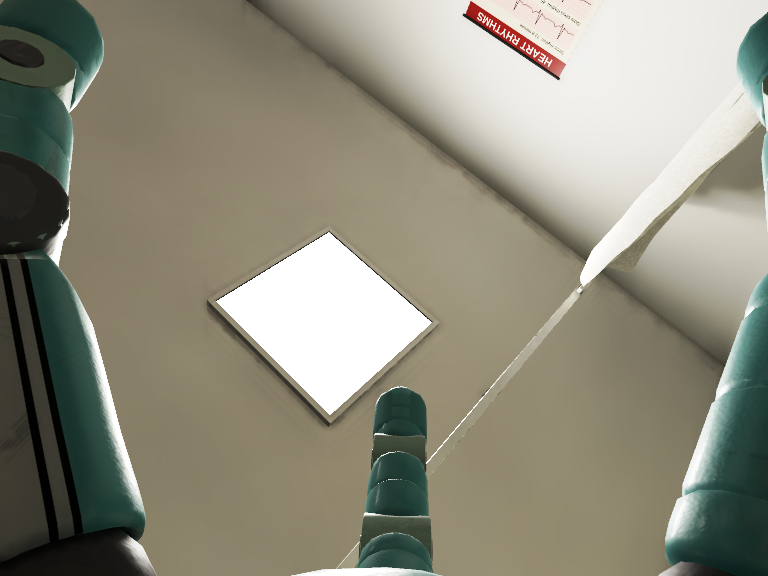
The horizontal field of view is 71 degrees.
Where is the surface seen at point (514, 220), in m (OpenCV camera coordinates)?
(0.628, -0.325, 2.570)

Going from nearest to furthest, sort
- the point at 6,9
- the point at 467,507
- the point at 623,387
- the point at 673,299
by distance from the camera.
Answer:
1. the point at 6,9
2. the point at 467,507
3. the point at 623,387
4. the point at 673,299

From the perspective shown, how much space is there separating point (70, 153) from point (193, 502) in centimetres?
157.3

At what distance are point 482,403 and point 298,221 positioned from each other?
1.185 meters

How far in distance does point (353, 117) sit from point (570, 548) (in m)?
2.118

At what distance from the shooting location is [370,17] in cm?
263.3

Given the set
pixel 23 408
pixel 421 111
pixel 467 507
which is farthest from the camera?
pixel 421 111

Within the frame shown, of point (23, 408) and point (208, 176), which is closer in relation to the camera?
point (23, 408)

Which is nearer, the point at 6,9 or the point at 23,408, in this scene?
the point at 23,408

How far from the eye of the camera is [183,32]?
2.768 meters

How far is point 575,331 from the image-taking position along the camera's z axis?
2.235m

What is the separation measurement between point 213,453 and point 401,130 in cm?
187.0

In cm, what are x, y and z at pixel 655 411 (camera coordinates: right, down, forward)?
(106.4, 48.4, 209.1)

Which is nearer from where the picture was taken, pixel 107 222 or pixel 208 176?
pixel 107 222

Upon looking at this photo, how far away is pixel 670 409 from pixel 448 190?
1.340 meters

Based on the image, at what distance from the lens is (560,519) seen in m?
1.716

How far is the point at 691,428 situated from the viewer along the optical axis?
6.852 feet

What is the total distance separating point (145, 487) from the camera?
57.11 inches

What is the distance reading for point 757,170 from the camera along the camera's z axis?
1.902m

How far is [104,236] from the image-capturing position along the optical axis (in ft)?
6.218

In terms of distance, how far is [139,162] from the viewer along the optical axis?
2149 mm

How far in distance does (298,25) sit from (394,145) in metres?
0.958

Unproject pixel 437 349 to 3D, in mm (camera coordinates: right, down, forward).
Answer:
(199, 229, 1989)
